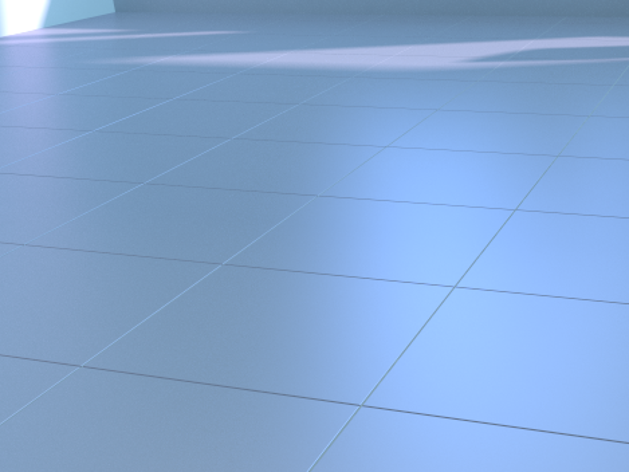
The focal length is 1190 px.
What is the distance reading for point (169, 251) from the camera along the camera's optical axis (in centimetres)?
184

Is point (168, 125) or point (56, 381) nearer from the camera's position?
point (56, 381)

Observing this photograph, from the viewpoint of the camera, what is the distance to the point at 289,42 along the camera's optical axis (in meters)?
3.97

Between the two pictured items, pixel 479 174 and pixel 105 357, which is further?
pixel 479 174

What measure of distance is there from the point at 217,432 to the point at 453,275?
1.80 ft

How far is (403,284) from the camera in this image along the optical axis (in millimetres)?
1660

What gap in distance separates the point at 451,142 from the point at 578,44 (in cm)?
138

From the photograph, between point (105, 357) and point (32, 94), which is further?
point (32, 94)

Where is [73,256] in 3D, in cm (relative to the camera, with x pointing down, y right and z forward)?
(3, -37, 183)

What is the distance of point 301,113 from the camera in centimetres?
282

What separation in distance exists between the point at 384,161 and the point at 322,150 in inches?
6.4

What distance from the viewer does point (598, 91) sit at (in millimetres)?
2942

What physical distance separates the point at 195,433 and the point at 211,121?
62.7 inches

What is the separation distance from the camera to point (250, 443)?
123 centimetres

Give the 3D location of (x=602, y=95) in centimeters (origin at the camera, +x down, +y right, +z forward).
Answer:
(-34, 70, 289)

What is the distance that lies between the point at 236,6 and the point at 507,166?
9.06 feet

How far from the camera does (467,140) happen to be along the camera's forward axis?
2.49 meters

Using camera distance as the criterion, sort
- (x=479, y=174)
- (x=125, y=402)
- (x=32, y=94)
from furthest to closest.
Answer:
(x=32, y=94) → (x=479, y=174) → (x=125, y=402)

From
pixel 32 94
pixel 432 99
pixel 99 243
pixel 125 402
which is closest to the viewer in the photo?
pixel 125 402

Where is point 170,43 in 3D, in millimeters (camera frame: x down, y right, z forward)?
(-660, -493, 4042)

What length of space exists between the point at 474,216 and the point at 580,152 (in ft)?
1.61

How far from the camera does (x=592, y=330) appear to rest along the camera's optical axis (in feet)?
4.86

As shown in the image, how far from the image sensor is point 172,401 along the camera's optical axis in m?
1.33
